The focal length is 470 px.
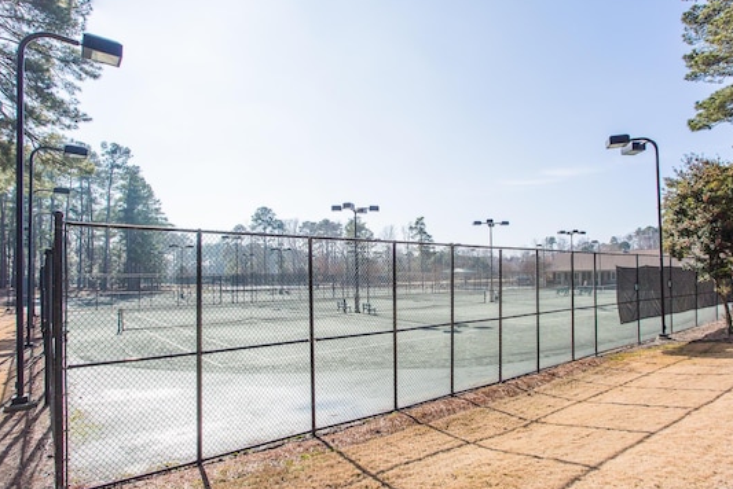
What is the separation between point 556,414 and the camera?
21.1ft

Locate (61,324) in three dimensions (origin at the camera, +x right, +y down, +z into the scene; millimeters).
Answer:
(-2740, 723, 4412)

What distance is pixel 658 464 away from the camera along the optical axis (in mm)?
4219

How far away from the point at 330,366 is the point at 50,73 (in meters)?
12.8

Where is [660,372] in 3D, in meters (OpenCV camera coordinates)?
(5.62, 2.45, 8.72)

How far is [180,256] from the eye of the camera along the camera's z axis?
7.15 m

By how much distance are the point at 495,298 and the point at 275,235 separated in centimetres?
2679

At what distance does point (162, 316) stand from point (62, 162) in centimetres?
1374

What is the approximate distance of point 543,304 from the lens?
2946 cm

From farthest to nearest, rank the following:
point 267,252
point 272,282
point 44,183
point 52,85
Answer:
point 44,183
point 52,85
point 272,282
point 267,252

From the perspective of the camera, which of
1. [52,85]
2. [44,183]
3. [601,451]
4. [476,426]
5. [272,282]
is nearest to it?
[601,451]

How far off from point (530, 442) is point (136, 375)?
9.07 m

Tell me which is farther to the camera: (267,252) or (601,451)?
(267,252)

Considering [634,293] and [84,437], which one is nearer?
[84,437]

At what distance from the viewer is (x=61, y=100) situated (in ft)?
51.3

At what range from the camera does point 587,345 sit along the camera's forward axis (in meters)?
13.2

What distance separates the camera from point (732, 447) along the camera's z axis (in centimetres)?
451

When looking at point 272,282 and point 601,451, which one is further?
point 272,282

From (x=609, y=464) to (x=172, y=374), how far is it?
379 inches

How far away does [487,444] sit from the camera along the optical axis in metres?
5.34

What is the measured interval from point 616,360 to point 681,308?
789cm

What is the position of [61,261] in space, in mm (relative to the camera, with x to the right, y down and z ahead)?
(-2674, 149, 4301)

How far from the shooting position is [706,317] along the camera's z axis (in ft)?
63.7
